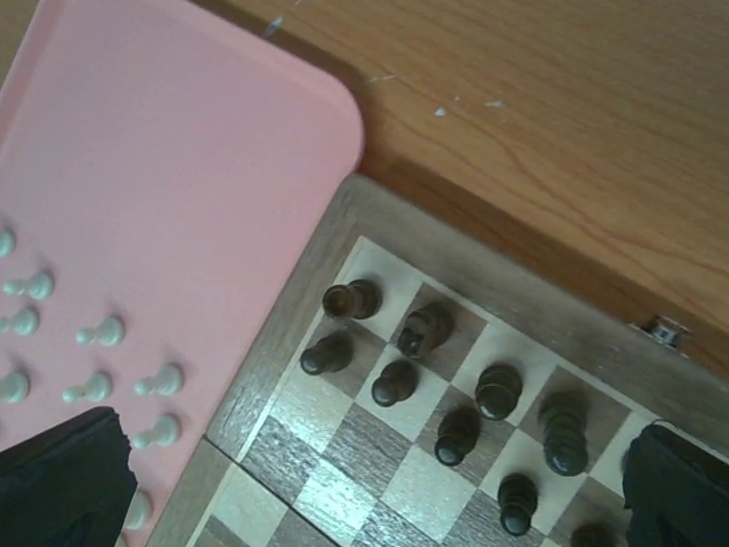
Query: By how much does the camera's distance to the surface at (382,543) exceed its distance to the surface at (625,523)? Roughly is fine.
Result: approximately 0.03 metres
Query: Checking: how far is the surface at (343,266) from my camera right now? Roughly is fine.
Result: approximately 0.23 metres
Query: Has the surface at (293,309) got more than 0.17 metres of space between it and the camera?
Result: yes
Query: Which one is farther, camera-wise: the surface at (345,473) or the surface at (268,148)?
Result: the surface at (268,148)
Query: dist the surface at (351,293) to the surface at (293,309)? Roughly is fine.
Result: approximately 0.05 metres
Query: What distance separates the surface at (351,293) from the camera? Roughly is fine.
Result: approximately 0.19 metres
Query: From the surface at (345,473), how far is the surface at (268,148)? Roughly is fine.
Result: approximately 0.16 metres
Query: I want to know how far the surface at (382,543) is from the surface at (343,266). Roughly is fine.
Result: approximately 0.12 metres
